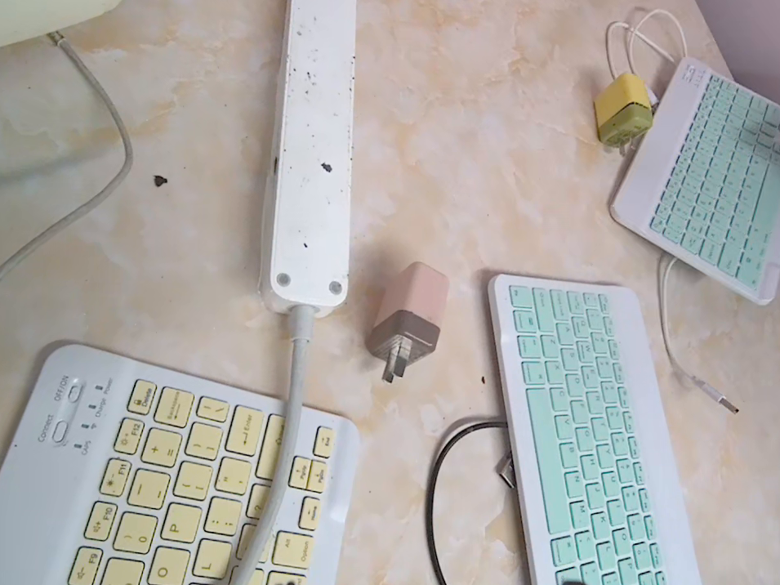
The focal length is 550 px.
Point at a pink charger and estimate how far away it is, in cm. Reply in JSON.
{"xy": [404, 333], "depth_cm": 28.8}
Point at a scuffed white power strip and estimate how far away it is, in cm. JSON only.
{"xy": [306, 231], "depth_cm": 29.1}
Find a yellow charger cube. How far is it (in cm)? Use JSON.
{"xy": [621, 105], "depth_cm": 46.8}
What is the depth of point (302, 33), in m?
0.328
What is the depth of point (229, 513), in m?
0.254
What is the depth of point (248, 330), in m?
0.288
